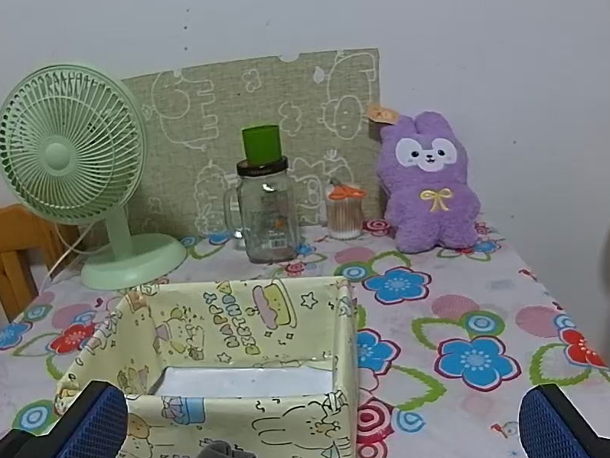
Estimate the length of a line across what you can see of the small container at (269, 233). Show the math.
Real size ≈ 18.6 cm
Edges: (251, 127), (265, 263)
Apparent size = √((265 − 251)² + (263 − 127)²) = 137 px
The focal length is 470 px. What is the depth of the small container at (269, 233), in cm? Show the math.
Distance from the camera = focal length × real size ÷ apparent size = 470 × 18.6 ÷ 137 = 63.8 cm
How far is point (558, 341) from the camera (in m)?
0.424
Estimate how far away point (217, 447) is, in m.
0.251
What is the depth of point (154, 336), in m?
0.410
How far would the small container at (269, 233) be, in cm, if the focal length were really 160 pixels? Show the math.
Distance from the camera = focal length × real size ÷ apparent size = 160 × 18.6 ÷ 137 = 21.7 cm
